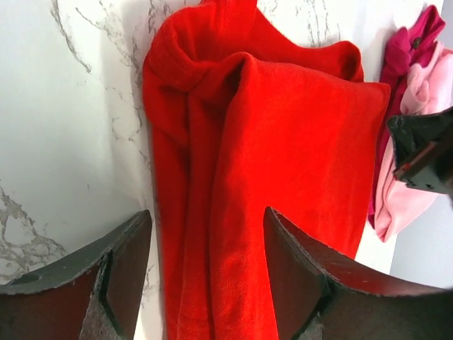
Which way is the red cloth near (259, 121) from the gripper, left or right? -> right
gripper pushed 1 centimetre where it points... still short of the red cloth near (259, 121)? (Y/N) -> Y
